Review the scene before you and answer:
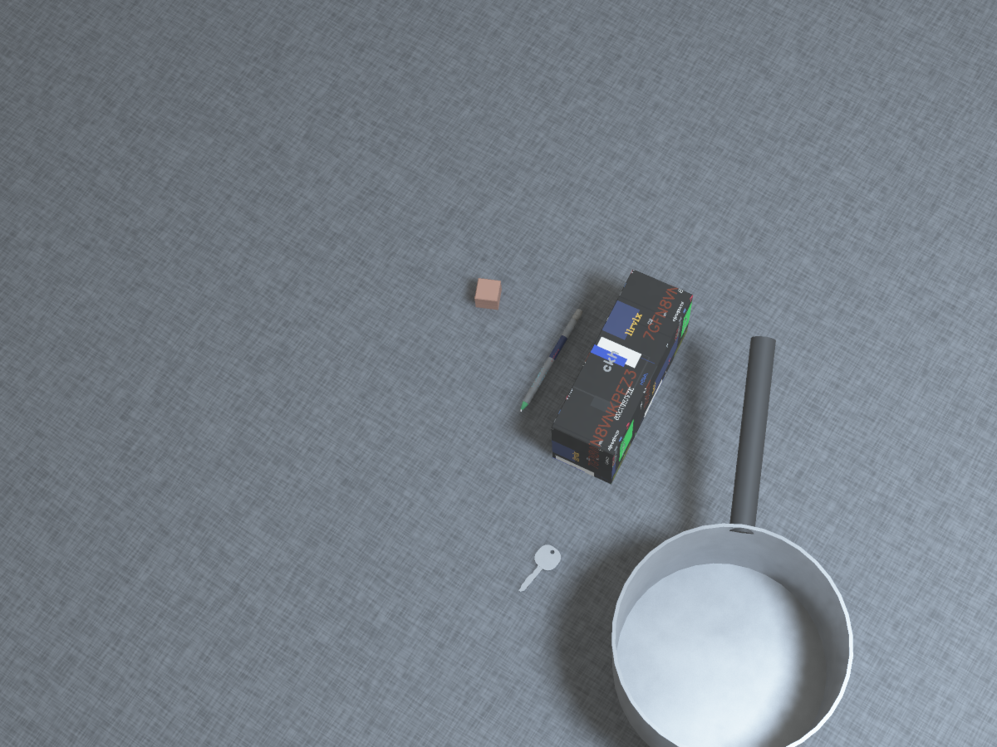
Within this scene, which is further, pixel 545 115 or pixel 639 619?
pixel 545 115

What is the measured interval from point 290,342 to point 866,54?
66.9 cm

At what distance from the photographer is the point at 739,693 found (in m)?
1.411

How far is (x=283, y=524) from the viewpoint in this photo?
1493mm

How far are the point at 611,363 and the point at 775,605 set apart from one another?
266mm

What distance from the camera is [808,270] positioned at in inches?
61.58

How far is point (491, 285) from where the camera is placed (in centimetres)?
155.0

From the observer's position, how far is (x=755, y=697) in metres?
1.409

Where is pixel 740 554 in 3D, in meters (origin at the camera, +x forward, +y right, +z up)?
(1.420, 0.217, -0.162)

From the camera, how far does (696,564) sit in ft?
4.771

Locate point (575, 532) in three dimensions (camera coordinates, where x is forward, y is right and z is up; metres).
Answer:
(1.477, 0.072, -0.148)

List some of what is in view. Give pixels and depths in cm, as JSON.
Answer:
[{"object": "box", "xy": [621, 376], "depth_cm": 143.8}, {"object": "pen", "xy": [551, 358], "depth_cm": 153.5}]

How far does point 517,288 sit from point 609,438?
22.6cm

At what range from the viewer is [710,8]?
66.19 inches

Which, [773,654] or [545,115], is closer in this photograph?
[773,654]

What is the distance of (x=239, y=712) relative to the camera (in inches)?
56.29

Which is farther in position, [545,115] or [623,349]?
[545,115]

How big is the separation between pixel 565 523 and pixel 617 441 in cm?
11.2
